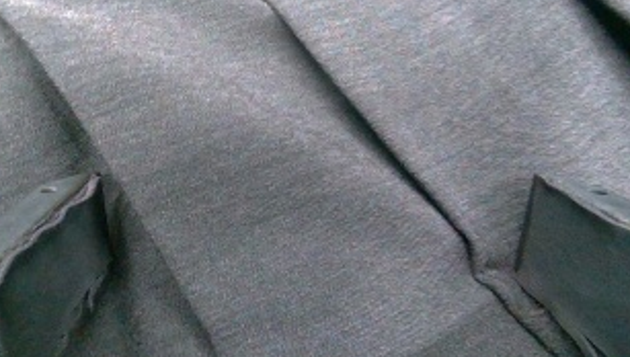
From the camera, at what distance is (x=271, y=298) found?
0.305 ft

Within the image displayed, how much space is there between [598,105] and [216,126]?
0.319ft

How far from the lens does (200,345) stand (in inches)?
3.57

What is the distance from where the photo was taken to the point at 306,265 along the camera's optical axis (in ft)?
0.314

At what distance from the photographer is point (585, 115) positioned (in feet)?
0.387

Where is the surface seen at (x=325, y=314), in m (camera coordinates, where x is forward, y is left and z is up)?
(0.093, -0.002, -0.028)

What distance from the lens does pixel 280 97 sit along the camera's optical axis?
10.9 centimetres

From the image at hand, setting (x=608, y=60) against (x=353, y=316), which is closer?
(x=353, y=316)

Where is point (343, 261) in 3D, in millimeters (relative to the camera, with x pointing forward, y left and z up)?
(97, -6, -18)

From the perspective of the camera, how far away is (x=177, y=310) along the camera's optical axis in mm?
93

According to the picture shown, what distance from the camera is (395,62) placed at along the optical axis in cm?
11.9

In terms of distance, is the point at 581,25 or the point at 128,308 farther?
the point at 581,25

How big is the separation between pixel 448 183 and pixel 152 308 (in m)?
0.072

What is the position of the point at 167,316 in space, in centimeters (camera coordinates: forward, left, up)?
(9.2, 3.1, -2.9)

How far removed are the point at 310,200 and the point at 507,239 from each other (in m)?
0.045

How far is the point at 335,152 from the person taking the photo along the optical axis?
0.338ft

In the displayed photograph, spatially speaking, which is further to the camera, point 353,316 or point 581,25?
point 581,25

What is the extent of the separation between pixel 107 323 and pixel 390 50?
0.314 feet

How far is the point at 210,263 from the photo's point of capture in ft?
0.307

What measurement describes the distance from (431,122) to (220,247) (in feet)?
0.195

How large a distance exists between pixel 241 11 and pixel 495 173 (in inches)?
3.07
